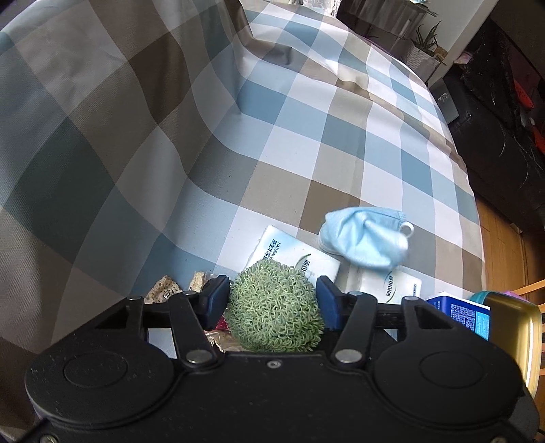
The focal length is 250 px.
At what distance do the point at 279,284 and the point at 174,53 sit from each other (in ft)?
0.67

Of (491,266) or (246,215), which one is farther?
(491,266)

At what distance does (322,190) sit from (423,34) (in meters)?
1.03

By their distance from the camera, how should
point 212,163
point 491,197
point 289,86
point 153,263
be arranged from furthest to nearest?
point 491,197 > point 289,86 > point 212,163 > point 153,263

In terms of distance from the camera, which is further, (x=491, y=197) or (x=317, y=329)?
(x=491, y=197)

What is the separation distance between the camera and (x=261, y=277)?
0.14 m

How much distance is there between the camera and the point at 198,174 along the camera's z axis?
9.64 inches

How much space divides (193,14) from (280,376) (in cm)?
29.4

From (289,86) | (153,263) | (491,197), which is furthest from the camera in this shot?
(491,197)

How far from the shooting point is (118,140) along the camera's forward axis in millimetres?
143

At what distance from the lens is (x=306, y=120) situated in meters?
0.32

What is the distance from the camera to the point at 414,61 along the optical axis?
763 mm

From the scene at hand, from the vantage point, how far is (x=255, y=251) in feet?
0.69

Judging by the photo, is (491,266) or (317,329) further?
(491,266)

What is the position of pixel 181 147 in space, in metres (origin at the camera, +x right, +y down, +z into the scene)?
(-0.085, -0.068, 0.213)

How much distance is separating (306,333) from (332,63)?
470mm

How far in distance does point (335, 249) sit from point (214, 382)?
183mm

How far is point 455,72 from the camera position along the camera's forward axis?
775 mm

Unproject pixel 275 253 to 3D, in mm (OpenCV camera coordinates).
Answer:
(0, 26, 210)

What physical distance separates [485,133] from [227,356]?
3.631ft

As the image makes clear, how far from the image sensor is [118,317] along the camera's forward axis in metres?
0.08

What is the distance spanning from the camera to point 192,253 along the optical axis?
0.22m

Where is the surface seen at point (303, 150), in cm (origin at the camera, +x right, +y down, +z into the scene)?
(3.4, -8.8, 30.0)
